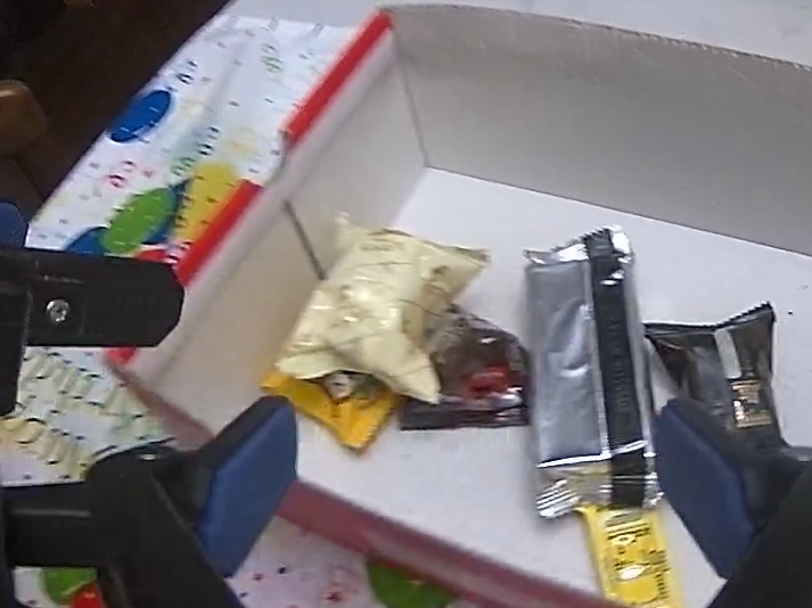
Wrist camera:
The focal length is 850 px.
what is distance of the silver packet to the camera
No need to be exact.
0.33 m

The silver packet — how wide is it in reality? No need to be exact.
0.04 m

